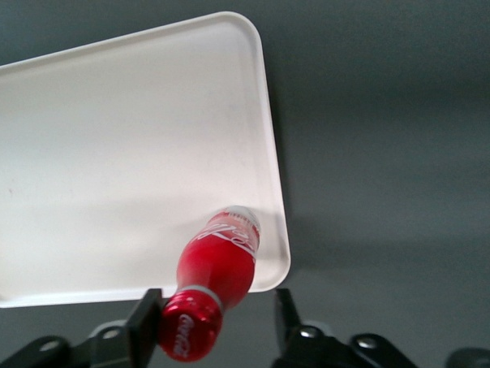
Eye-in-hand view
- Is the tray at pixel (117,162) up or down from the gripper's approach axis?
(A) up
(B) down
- (A) up
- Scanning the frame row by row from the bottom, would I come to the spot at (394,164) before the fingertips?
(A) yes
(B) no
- (B) no
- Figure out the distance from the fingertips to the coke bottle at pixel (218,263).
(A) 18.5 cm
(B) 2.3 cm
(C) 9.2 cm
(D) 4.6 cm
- (B) 2.3 cm
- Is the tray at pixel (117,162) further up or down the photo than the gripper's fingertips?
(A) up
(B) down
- (A) up
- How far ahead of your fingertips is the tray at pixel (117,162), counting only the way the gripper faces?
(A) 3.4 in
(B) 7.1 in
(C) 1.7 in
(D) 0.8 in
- (B) 7.1 in
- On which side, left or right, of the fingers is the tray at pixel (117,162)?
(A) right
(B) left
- (B) left
